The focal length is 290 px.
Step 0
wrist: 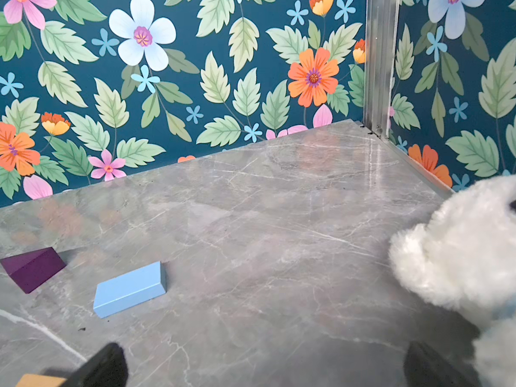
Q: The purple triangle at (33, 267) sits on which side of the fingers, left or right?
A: left
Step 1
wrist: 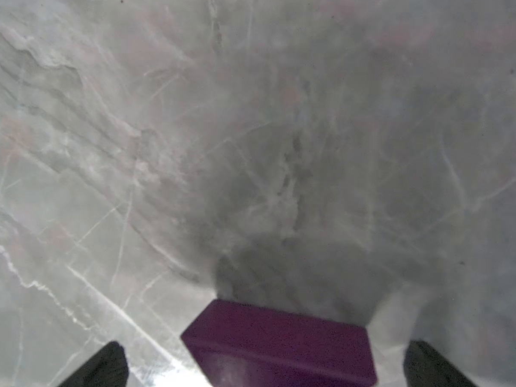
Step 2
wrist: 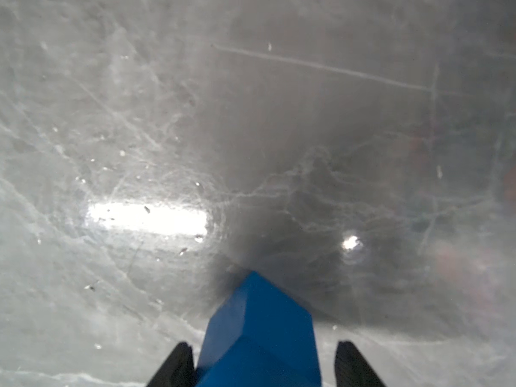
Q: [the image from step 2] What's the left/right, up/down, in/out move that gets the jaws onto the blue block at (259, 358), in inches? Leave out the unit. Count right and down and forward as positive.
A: -0.1, -0.5, -0.3
